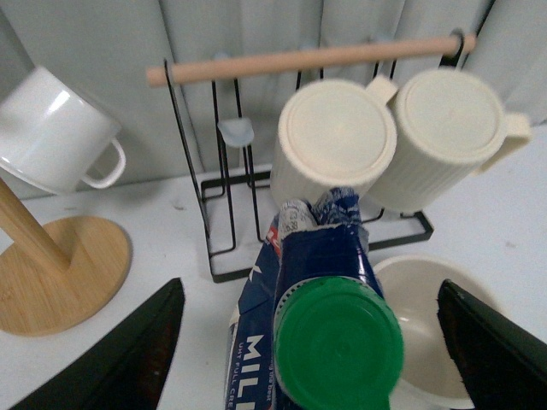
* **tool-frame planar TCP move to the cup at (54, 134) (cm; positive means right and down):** (-15.5, 0.0)
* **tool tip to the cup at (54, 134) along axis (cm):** 14.4
